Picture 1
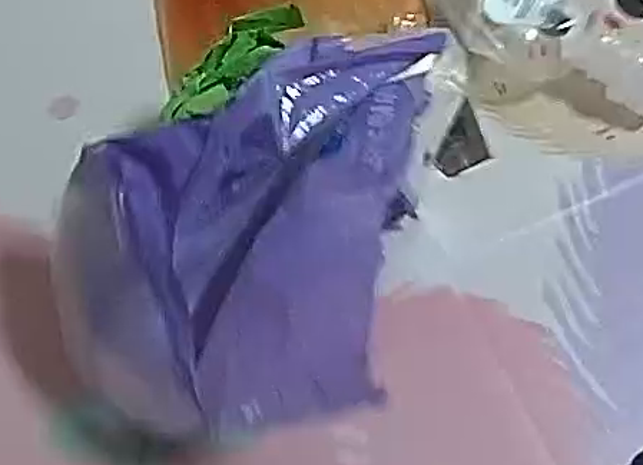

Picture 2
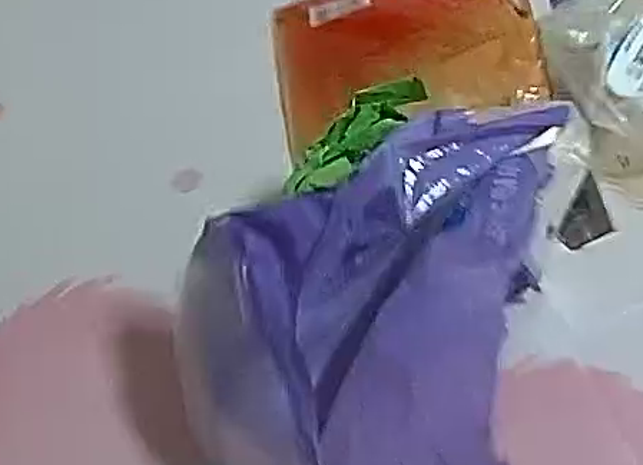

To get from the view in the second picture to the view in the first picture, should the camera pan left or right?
right
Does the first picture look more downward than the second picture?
yes
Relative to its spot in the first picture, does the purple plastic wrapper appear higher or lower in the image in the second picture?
lower
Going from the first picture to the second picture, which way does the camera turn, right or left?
left
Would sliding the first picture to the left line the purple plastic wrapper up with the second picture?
no
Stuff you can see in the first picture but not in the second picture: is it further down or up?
down
